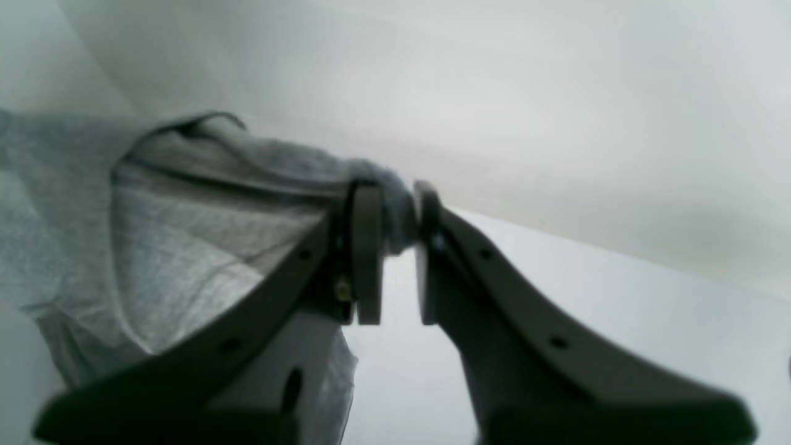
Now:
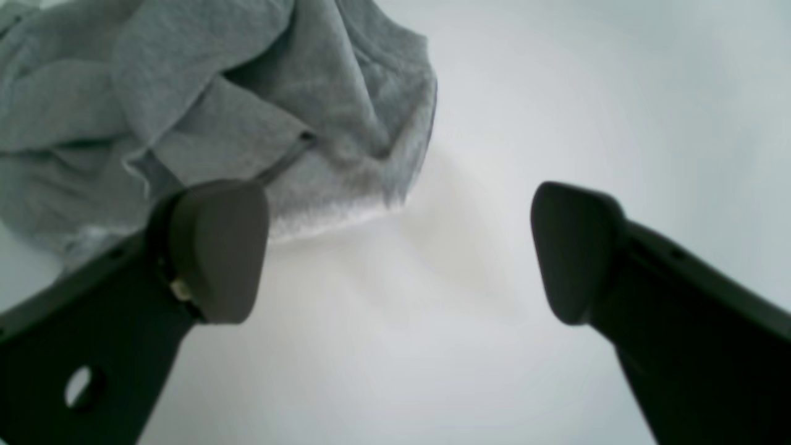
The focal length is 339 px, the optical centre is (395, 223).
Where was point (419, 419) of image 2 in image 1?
out of view
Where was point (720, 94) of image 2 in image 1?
[391, 338]
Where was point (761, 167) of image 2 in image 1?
[403, 380]
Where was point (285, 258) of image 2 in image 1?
out of view
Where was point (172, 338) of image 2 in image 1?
on the gripper
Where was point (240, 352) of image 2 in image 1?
out of view
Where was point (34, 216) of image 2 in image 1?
out of view
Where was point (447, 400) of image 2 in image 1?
out of view
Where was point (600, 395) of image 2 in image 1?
out of view
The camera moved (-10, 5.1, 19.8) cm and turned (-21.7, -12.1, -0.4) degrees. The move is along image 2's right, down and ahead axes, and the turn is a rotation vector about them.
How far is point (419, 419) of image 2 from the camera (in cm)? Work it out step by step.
In image 1: out of view, so can't triangulate
Depth by eye: about 17.4 cm
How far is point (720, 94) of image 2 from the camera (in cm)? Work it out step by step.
In image 1: (391, 338)
Lens distortion: small
Corrected for the turn = (391, 338) rotated by (21.7, 12.1, 0.4) degrees = (462, 206)
Disparity in x = 462 - 720 = -258 px
Pixels from centre = 462 - 395 = 67 px
Depth = (focal length * move right - pixels from centre * move ahead) / disparity = (339 * (-10) - 67 * 19.8) / (-258) = (-3390 - 1326.6) / (-258) = -4716.6 / (-258) = 18.3 cm
